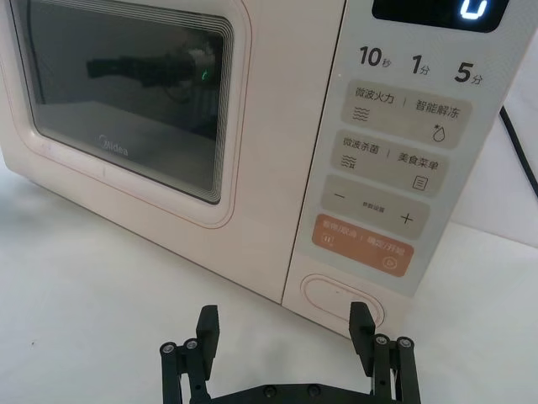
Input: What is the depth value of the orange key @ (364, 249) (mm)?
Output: approx. 197 mm
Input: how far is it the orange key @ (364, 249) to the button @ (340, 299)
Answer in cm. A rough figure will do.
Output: approx. 4 cm
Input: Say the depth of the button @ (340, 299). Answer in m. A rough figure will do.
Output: approx. 0.22 m
